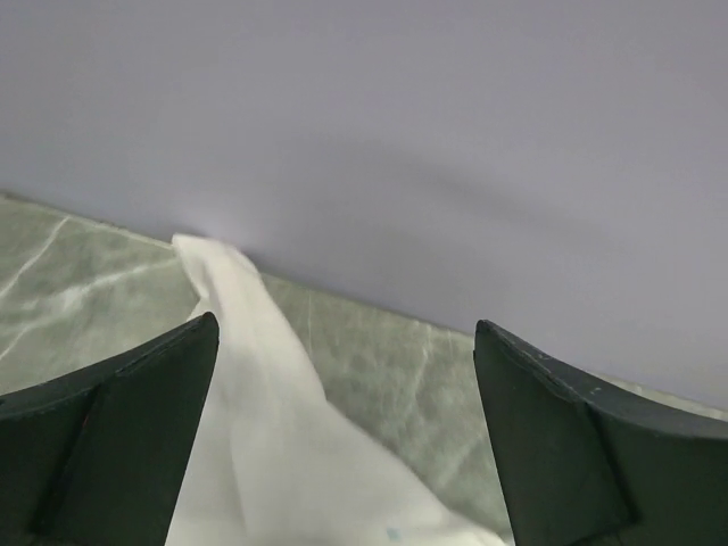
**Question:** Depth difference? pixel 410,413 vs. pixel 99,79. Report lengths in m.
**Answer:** 0.118

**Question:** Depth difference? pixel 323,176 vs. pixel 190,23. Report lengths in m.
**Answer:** 0.058

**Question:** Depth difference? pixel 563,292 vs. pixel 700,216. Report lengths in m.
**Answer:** 0.069

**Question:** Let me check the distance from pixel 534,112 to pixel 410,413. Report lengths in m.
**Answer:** 0.194

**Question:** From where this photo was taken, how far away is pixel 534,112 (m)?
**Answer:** 0.144

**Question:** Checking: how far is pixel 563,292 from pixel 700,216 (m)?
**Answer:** 0.081

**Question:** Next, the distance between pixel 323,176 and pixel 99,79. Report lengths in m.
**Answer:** 0.089

